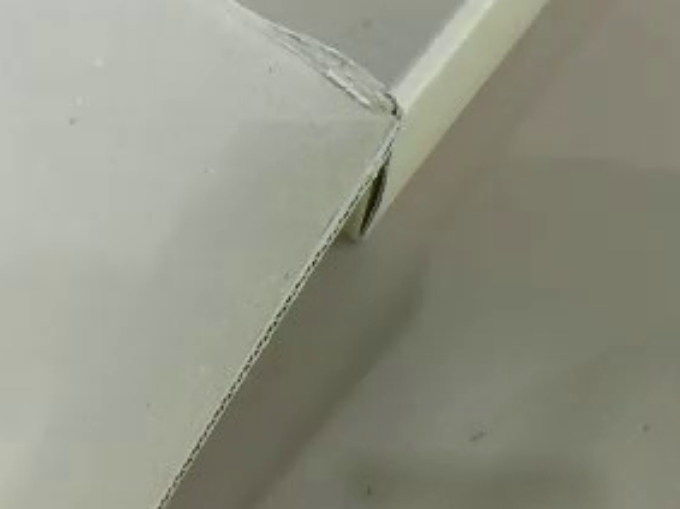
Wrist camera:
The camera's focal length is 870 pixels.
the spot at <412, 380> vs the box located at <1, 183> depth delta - 81 mm
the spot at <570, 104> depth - 304 mm
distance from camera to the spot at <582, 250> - 293 mm
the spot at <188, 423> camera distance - 202 mm
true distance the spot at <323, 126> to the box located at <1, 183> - 83 mm
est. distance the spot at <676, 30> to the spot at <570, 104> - 58 mm
